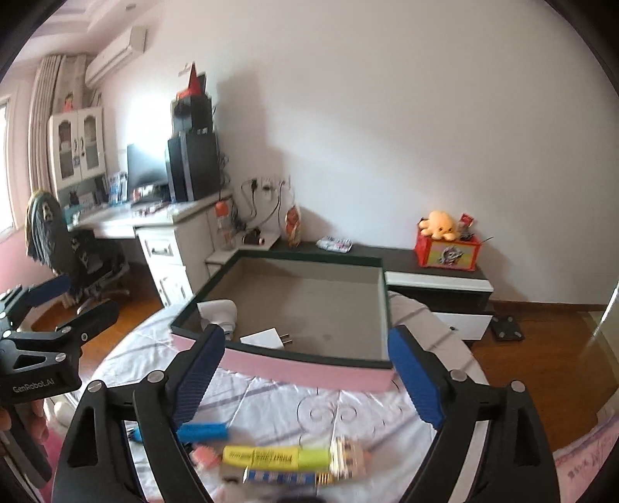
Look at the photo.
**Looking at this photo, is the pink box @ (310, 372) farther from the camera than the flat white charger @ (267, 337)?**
No.

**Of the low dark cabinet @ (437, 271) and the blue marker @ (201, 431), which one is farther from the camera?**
The low dark cabinet.

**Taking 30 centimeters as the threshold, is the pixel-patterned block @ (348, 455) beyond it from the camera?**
No.

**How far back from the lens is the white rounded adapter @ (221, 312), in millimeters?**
311 millimeters.

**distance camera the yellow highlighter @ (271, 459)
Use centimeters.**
16.6 centimeters.

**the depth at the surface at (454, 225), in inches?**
39.0 inches.

